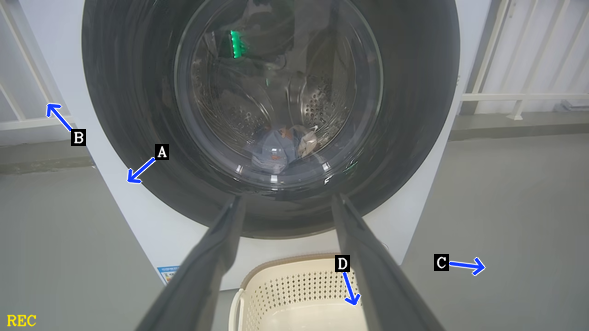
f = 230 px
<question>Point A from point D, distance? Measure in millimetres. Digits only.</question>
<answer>503</answer>
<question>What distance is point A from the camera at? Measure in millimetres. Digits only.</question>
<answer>353</answer>
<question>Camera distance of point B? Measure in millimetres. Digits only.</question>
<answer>884</answer>
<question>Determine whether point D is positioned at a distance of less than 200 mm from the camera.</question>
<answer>No</answer>
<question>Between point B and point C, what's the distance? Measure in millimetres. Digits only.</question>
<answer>1594</answer>
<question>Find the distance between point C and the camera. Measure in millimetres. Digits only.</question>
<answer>539</answer>
